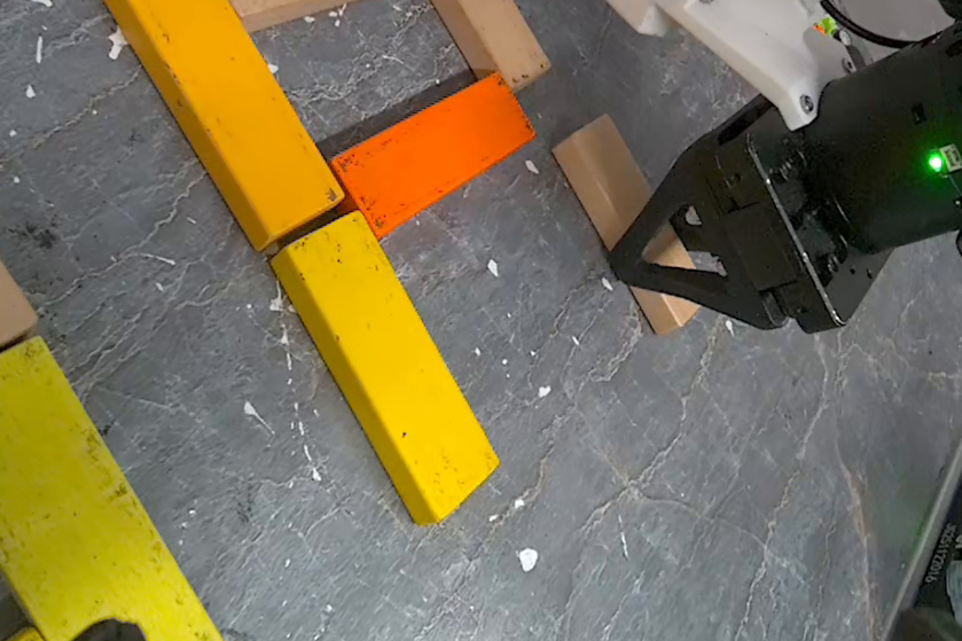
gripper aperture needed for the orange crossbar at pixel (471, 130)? 2.9 centimetres
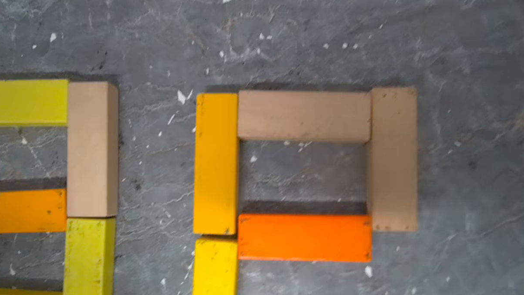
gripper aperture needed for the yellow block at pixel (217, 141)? 3.0 centimetres
